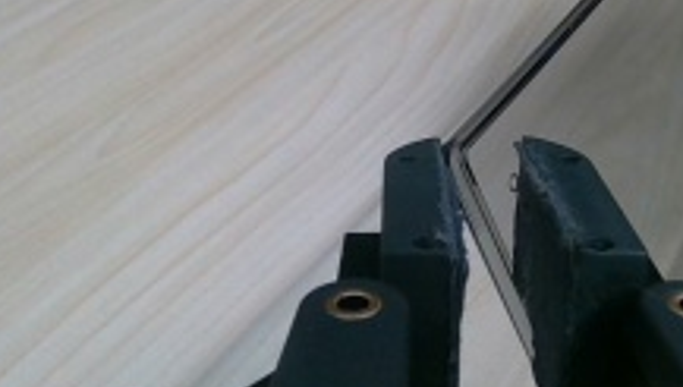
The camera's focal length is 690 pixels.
| camera range to the spot at (262, 64) | 33.9 centimeters. |
| nearer item, the spot at (39, 48) vs the spot at (190, 177) | The spot at (190, 177). |
| line length the spot at (306, 33) to the spot at (1, 250) | 17.3 centimeters. |
| the spot at (73, 51) or the spot at (1, 250) in front | The spot at (1, 250). |
